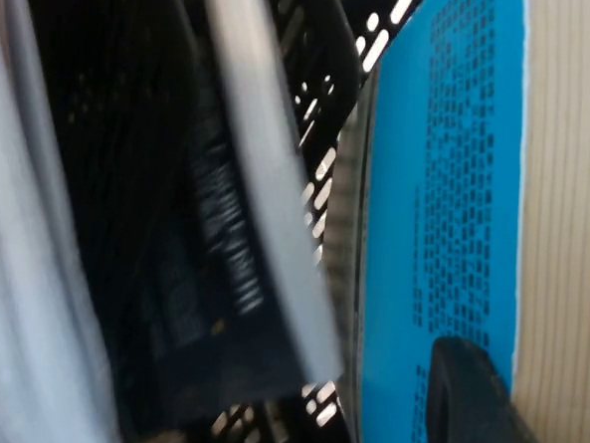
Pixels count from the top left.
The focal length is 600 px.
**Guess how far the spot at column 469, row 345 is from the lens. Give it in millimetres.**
~105 millimetres.

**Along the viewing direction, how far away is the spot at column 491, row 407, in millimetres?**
~83 millimetres.

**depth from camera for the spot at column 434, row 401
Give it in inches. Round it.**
~4 inches.

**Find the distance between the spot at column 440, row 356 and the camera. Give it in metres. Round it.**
~0.10 metres.

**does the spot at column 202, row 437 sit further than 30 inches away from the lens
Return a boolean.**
False

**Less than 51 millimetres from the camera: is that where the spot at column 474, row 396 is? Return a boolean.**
False

